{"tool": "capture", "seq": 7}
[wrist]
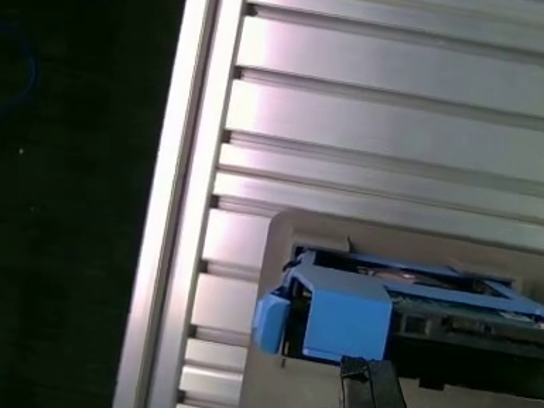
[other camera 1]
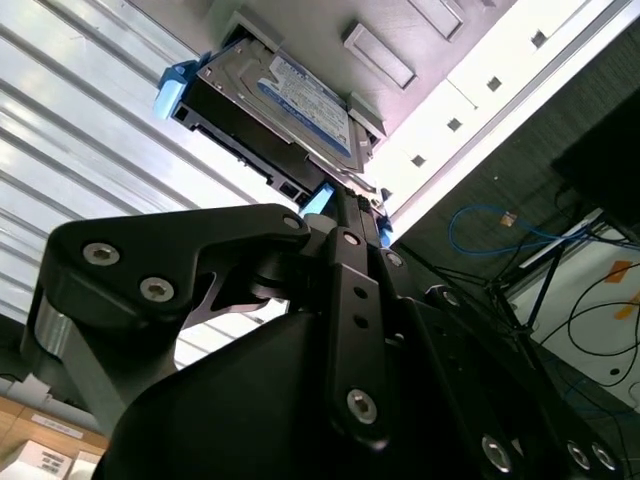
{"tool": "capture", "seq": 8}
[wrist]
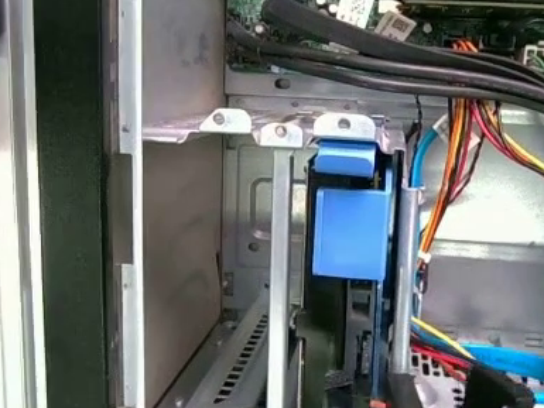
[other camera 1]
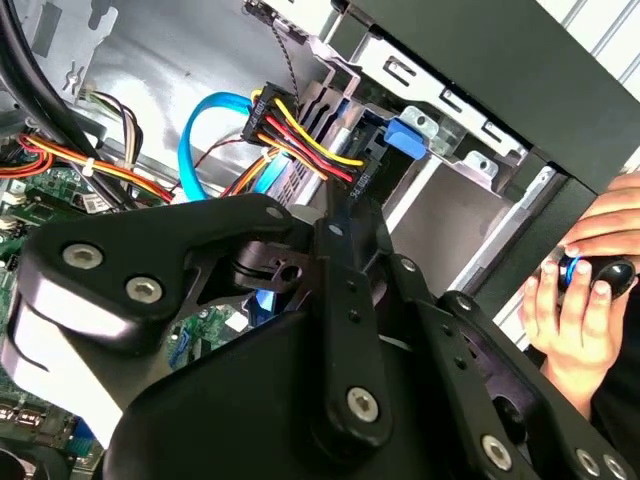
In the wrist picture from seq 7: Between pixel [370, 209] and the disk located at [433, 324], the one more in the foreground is the disk located at [433, 324].
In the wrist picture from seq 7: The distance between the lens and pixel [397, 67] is 331 millimetres.
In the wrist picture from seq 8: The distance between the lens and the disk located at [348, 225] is 160 millimetres.
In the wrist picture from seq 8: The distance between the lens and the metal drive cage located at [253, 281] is 336 millimetres.
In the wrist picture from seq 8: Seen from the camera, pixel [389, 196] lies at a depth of 158 millimetres.
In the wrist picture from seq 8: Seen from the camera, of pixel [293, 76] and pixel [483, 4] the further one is pixel [293, 76].
